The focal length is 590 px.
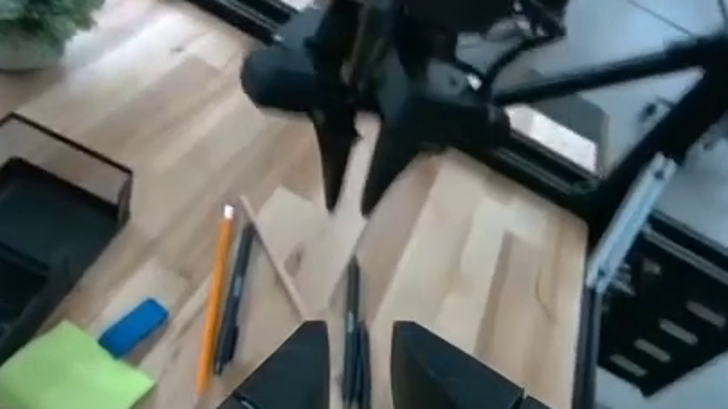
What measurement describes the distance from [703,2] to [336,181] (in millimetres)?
4644

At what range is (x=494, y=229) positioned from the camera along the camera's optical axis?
2.050 feet

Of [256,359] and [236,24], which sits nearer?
[256,359]

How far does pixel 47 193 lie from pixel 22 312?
13.5 centimetres

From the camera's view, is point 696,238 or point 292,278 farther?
point 696,238

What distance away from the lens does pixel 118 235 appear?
1.444ft

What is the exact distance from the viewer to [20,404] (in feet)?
1.050

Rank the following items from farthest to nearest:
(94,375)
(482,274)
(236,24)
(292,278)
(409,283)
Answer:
1. (236,24)
2. (482,274)
3. (409,283)
4. (292,278)
5. (94,375)

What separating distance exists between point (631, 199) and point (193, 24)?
52.1 centimetres

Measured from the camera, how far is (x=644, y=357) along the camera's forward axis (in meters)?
0.762

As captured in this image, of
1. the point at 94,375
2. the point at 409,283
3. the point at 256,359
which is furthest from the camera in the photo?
the point at 409,283

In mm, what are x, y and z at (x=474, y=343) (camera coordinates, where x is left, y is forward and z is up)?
(-95, 506, -120)

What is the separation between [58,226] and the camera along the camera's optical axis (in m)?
0.423

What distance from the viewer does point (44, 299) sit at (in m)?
0.353

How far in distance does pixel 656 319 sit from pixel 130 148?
632mm

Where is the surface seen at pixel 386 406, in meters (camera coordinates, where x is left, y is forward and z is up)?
(-0.016, 0.428, -0.151)

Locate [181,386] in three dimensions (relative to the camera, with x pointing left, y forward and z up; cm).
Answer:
(12.4, 37.7, -12.3)

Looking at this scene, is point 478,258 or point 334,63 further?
point 478,258

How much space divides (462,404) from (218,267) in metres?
0.404

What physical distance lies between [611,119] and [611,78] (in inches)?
93.20

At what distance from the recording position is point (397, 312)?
496mm

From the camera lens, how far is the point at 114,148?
1.642ft

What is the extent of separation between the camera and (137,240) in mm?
445
